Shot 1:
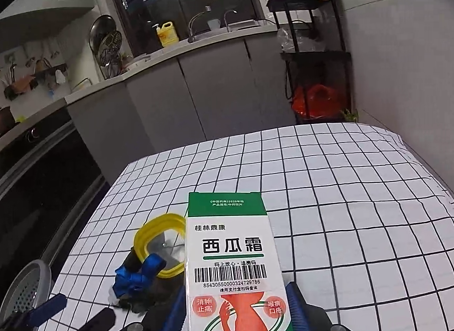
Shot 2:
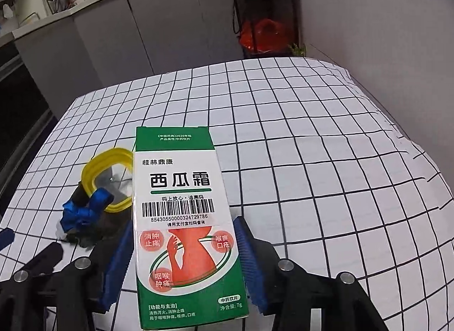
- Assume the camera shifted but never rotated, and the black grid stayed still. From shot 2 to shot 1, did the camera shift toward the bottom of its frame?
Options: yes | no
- no
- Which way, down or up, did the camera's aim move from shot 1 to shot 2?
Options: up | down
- down
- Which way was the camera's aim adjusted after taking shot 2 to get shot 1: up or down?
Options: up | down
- up
